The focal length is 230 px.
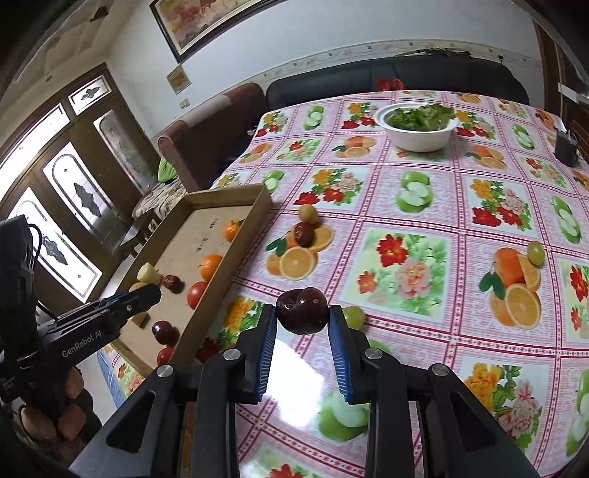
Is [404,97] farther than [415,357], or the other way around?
[404,97]

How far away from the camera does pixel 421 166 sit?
287 millimetres

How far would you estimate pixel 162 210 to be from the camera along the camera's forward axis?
1.730 meters

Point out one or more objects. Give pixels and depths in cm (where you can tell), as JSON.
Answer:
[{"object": "longan", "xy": [309, 213], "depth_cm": 27.4}, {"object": "date", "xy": [304, 235], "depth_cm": 26.2}, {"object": "dark red cherry", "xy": [301, 310], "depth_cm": 10.9}, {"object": "tray", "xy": [235, 239], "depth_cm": 26.1}, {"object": "small black box", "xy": [566, 147]}]

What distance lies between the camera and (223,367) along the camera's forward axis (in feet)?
0.216

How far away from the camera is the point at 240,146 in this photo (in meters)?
1.397

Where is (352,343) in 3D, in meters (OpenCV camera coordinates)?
(0.020, 0.035, 0.082)

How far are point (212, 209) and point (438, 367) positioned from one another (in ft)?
1.354

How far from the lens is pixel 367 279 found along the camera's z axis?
211mm

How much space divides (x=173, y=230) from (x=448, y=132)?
0.508 m

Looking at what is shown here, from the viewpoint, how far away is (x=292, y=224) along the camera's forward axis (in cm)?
30.2

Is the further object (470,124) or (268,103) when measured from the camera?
(268,103)

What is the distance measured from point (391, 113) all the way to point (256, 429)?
19.28 inches

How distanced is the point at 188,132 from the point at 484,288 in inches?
59.34

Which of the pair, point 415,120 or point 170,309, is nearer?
point 170,309

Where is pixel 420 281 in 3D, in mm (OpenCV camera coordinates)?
(111, 26, 189)

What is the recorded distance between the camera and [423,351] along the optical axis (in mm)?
149

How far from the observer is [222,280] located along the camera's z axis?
0.811ft
